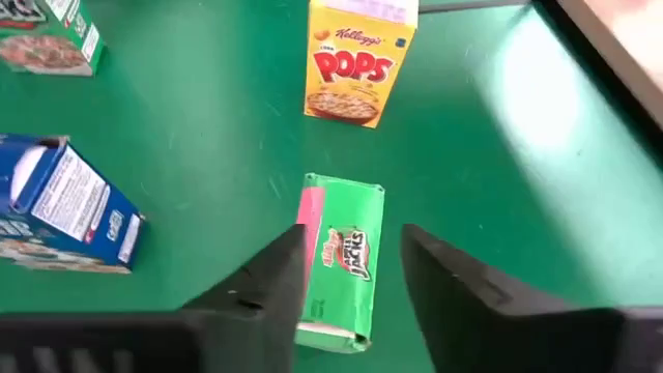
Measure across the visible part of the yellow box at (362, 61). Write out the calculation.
Physical size ≈ 7.2 cm
Endpoints: (308, 59), (401, 64)
Size in pixels = sqrt((401 - 308)^2 + (64 - 59)^2) = 93 px
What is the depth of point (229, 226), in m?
0.27
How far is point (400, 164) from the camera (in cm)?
31.5
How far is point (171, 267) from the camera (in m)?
0.25
